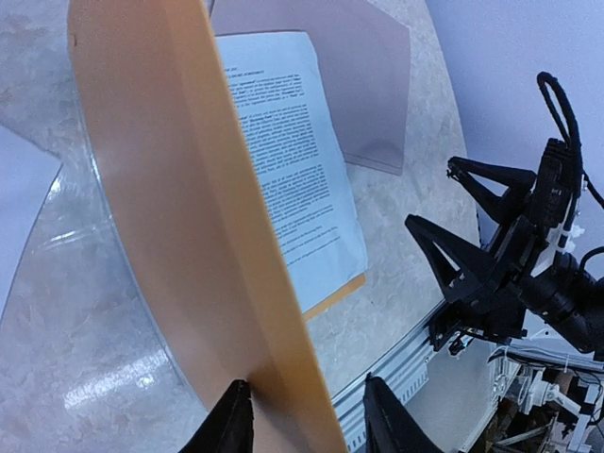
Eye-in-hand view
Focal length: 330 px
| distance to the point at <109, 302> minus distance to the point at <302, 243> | -12 centimeters |
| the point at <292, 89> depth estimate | 35 centimeters |
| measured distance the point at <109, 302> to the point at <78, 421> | 12 centimeters |
